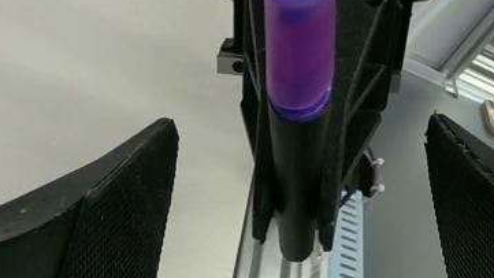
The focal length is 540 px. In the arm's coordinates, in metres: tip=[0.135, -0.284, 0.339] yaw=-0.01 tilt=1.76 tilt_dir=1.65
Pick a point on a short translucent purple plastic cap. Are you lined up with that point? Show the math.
Short translucent purple plastic cap: pixel (300, 32)
Going straight down, the gripper lands at: (275, 167)
Error right in the image ≈ -0.017 m, after correcting for the viewing angle (in raw pixels, the point is right of the landing spot)
Error up in the image ≈ -0.013 m, after correcting for the viewing angle (in raw pixels, the point is above the landing spot)
Image right, in the arm's axes = (cos(yaw), sin(yaw)) = (cos(-0.01), sin(-0.01)) = (1.000, -0.010)
Image up, in the arm's axes = (-sin(yaw), cos(yaw)) = (0.010, 1.000)
Move = error right × image right + error up × image up = -0.017 × (1.000, -0.010) + (-0.013) × (0.010, 1.000) = (-0.017, -0.013) m
Goal = tip + move = (0.135, -0.284) + (-0.017, -0.013) = (0.118, -0.297) m
Distance to move = √((-0.017)² + (-0.013)²) = 0.021 m
Lined up (within 0.02 m)? 0.021 ≥ 0.02, so no
